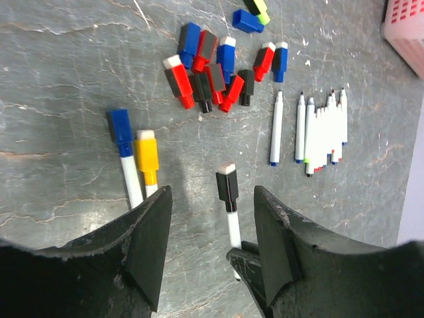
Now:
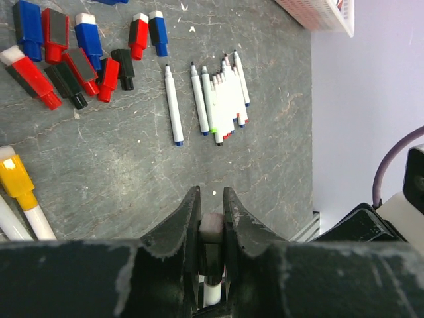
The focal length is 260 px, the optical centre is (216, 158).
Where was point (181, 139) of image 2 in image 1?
[277, 160]
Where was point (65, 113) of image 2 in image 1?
[192, 114]
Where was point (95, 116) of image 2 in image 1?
[213, 122]
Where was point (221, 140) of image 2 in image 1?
[311, 172]
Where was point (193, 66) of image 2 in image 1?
[302, 96]
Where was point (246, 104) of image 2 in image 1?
[343, 143]
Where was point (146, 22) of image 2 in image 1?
[273, 50]
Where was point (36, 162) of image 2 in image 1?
[163, 148]
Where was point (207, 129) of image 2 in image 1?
[300, 157]
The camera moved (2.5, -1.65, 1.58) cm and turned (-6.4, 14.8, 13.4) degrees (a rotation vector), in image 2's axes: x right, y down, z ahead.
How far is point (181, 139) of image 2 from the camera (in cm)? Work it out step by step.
Match in image 1: (277, 160)
Lens distortion: small
Without the rotation = (277, 160) rotated by (6.4, -14.8, -13.4) degrees = (205, 125)
Disparity in x = 205 − 181 = 24 px
Pixels from centre = 205 − 216 = -11 px
Depth = (focal length × move right − pixels from centre × move ahead) / disparity = (260 × 2.5 − (-11) × 1.58) / 24 = (650 − (-17.38)) / 24 = 667.38 / 24 = 27.8 cm
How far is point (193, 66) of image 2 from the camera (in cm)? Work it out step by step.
Match in image 1: (302, 96)
Lens distortion: small
Without the rotation = (302, 96) rotated by (6.4, -14.8, -13.4) degrees = (215, 57)
Disparity in x = 215 − 193 = 22 px
Pixels from centre = 215 − 216 = -1 px
Depth = (focal length × move right − pixels from centre × move ahead) / disparity = (260 × 2.5 − (-1) × 1.58) / 22 = (650 − (-1.58)) / 22 = 651.58 / 22 = 29.6 cm
